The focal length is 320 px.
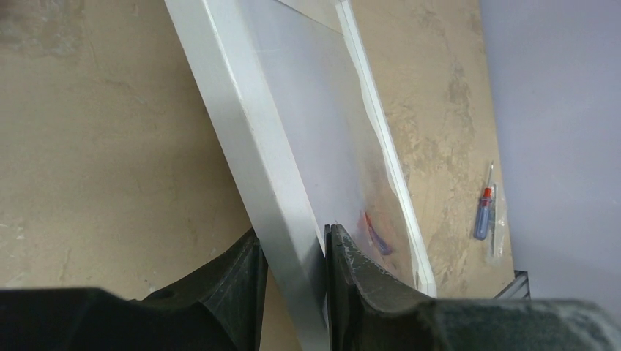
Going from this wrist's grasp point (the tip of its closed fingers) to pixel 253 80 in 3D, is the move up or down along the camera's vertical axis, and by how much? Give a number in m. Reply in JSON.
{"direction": "up", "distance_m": 0.061}

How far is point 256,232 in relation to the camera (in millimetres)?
122

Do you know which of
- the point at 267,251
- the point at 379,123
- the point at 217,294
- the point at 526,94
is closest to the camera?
the point at 217,294

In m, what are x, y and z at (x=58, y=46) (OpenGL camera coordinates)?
(-0.181, 0.093, -0.219)

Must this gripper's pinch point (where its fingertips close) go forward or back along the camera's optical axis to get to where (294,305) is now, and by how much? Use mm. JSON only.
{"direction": "back", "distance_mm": 19}

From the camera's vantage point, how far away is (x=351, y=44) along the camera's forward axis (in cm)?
40.6

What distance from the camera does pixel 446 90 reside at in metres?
0.552

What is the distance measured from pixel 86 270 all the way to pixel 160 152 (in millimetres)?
100

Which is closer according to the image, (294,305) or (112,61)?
(294,305)

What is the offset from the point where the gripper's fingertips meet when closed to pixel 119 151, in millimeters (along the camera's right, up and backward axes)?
(-141, 45, -89)

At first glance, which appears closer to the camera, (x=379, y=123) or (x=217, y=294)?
(x=217, y=294)

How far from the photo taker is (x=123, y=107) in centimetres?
24.1

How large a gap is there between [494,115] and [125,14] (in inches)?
27.09

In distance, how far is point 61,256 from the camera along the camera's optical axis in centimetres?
21.2

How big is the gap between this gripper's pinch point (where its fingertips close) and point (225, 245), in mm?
159

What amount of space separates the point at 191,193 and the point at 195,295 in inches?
8.42

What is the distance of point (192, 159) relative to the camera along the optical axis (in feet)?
0.889

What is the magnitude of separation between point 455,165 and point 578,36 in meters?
0.342

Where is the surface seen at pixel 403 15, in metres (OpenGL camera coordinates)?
(0.136, 0.253, -0.485)

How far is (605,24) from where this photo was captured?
55.0cm

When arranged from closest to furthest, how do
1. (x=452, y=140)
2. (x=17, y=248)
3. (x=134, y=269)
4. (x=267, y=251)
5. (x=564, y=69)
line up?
(x=267, y=251) → (x=17, y=248) → (x=134, y=269) → (x=452, y=140) → (x=564, y=69)

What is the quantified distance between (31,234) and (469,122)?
636mm

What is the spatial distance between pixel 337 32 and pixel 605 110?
530 millimetres

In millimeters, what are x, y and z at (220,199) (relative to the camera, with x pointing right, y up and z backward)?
(-85, -19, -284)

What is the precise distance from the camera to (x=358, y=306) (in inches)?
2.75

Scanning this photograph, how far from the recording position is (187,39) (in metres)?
0.106

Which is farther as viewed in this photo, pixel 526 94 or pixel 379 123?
pixel 526 94
